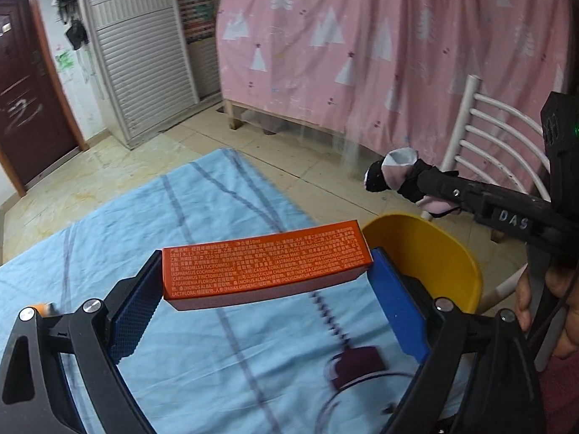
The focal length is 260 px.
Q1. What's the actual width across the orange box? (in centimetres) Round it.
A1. 3

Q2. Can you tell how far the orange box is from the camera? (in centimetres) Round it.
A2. 10

